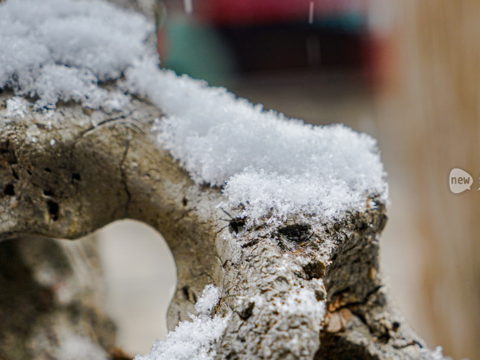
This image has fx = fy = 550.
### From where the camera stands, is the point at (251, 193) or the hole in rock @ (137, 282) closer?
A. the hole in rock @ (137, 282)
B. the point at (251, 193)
B

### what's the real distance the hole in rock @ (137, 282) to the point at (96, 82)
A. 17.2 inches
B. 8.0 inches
B

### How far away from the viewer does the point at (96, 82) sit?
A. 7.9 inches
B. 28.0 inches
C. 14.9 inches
A

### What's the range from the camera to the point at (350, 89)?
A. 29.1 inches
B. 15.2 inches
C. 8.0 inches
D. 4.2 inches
B

